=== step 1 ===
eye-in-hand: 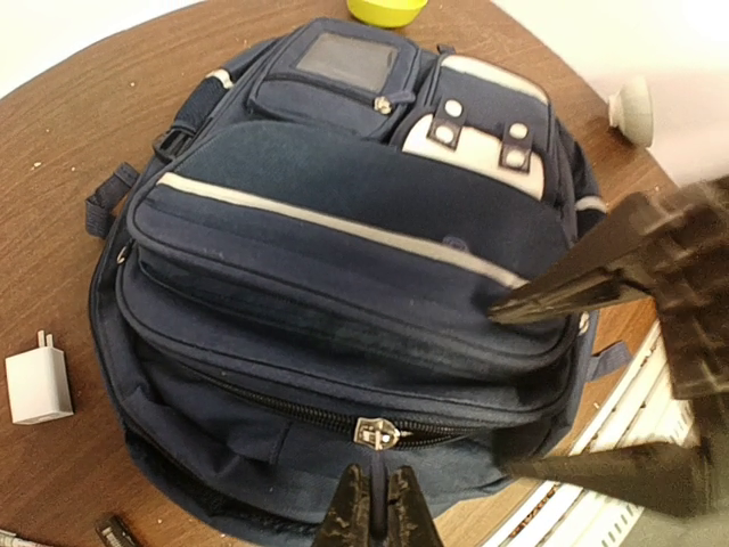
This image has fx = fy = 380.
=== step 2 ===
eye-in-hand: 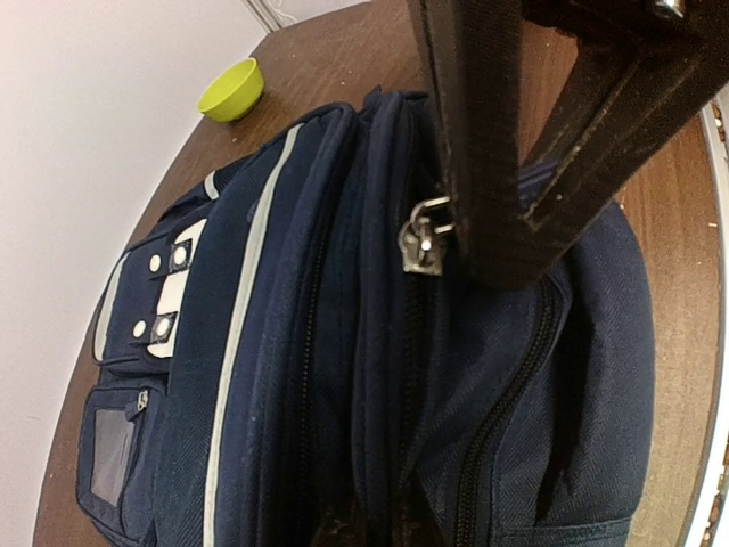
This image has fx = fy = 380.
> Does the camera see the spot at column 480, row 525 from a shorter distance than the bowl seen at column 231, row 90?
yes
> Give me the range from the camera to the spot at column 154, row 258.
about 299 mm
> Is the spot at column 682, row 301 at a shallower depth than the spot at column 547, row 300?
no
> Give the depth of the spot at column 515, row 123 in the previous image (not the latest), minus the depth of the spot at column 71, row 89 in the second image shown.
-99 mm
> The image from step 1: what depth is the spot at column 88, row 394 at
about 231 mm
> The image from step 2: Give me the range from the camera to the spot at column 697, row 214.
about 192 mm
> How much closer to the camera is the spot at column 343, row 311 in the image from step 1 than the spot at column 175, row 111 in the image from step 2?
421 mm
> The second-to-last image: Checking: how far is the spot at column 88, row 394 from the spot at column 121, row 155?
about 223 mm
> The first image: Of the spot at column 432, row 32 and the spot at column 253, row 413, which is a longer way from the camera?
the spot at column 432, row 32
